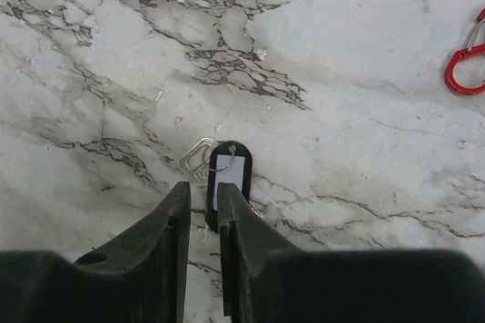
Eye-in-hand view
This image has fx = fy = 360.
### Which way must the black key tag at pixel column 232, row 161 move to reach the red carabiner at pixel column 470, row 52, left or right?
right

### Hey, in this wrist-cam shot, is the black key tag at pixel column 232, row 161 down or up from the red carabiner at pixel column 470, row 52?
down

